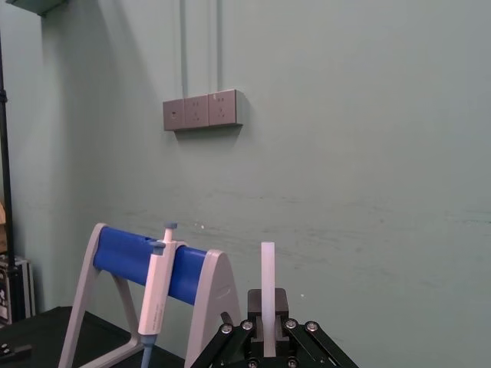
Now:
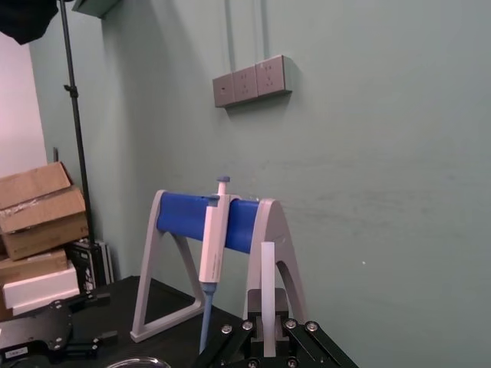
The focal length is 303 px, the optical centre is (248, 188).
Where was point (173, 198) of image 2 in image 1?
[113, 235]
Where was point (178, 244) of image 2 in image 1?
[115, 279]
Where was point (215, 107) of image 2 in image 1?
[163, 130]
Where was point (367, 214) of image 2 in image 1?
[307, 249]
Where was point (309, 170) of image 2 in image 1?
[255, 203]
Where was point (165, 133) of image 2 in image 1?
[107, 148]
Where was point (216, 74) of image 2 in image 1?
[167, 98]
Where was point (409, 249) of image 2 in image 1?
[344, 285]
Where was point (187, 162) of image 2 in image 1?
[130, 182]
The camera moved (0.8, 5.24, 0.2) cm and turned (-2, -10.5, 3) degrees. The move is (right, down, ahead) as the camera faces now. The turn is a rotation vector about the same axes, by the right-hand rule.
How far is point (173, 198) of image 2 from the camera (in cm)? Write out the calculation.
Match in image 1: (113, 235)
Lens distortion: small
Without the rotation = (113, 235) rotated by (2, 10.5, -3) degrees = (178, 227)
Disparity in y = 227 − 198 = 29 px
Pixels from centre = 227 − 188 = 39 px
Depth = (focal length × move down − pixels from centre × move ahead) / disparity = (303 × 5.24 − 39 × 0.2) / 29 = (1587.72 − 7.8) / 29 = 1579.92 / 29 = 54.5 cm
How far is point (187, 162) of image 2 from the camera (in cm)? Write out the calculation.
Match in image 1: (130, 182)
Lens distortion: small
Without the rotation = (130, 182) rotated by (2, 10.5, -3) degrees = (190, 176)
Disparity in y = 176 − 162 = 14 px
Pixels from centre = 176 − 188 = -12 px
Depth = (focal length × move down − pixels from centre × move ahead) / disparity = (303 × 5.24 − (-12) × 0.2) / 14 = (1587.72 − (-2.4)) / 14 = 1590.12 / 14 = 113.6 cm
